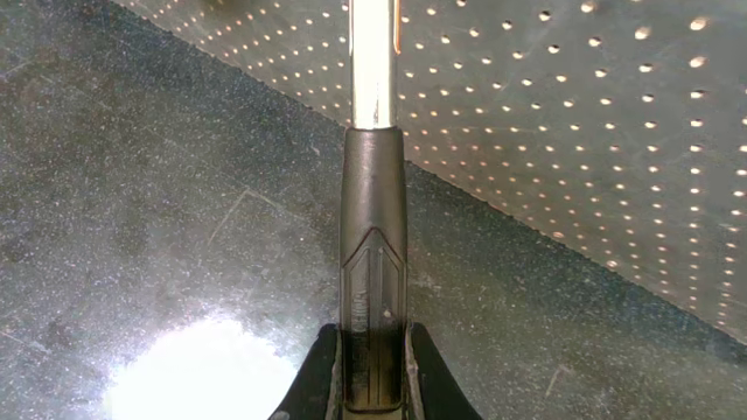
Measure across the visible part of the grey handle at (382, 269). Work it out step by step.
Actual size ≈ 1.4 cm
Edges: (341, 269), (405, 269)
Size in the image = 405 - 341 = 64 px
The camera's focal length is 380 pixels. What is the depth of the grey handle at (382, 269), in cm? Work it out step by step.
Distance from the camera = focal length · actual size / size in the image = 380 · 1.4 / 64 = 8.3 cm
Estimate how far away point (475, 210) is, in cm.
34.3
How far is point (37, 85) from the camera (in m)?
0.345
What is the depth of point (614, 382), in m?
0.311
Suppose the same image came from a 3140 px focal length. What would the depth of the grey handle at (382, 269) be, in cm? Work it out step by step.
Distance from the camera = focal length · actual size / size in the image = 3140 · 1.4 / 64 = 68.7 cm
